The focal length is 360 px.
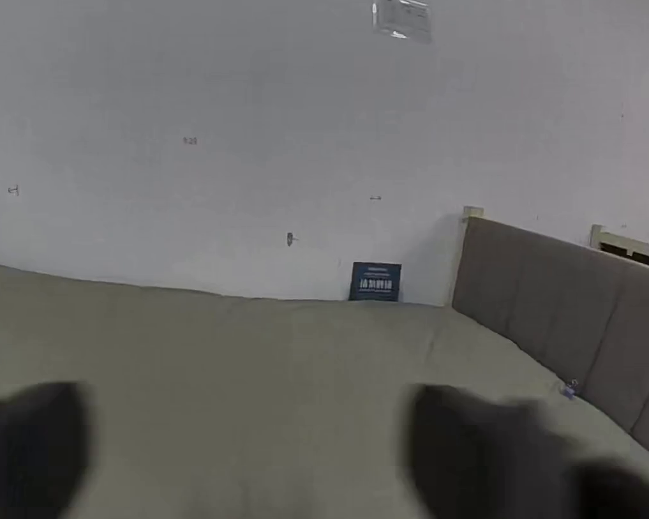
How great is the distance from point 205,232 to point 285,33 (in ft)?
2.250

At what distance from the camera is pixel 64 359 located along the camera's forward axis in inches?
21.81

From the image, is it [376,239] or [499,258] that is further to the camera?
[376,239]

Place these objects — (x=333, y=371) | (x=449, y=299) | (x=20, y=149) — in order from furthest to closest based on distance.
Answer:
(x=449, y=299)
(x=20, y=149)
(x=333, y=371)

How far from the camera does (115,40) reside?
0.860 m

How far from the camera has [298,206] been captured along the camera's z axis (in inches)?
44.60

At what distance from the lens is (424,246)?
1.266 m

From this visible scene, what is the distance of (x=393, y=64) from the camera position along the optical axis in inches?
42.83

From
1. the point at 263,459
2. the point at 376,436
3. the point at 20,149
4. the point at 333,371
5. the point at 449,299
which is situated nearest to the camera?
the point at 263,459

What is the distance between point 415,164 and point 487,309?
52.3 centimetres

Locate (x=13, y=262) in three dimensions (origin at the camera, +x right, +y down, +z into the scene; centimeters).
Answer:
(-107.4, 3.8, 94.9)

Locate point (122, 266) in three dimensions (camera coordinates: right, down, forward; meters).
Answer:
(-0.645, 0.034, 1.046)

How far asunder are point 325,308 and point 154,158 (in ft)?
2.292

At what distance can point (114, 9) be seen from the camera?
82.8 cm

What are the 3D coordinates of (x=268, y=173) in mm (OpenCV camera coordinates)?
(-168, -265, 1086)

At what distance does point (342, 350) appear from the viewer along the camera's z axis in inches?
32.90

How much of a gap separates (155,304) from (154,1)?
94.9 cm

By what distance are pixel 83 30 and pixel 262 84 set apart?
2.076 ft

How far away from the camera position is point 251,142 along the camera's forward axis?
1.049m

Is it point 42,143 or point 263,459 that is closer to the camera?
point 263,459

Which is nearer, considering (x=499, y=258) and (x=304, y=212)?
(x=499, y=258)

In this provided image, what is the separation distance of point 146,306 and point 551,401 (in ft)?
3.237

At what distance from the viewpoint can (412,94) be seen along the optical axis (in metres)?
1.128
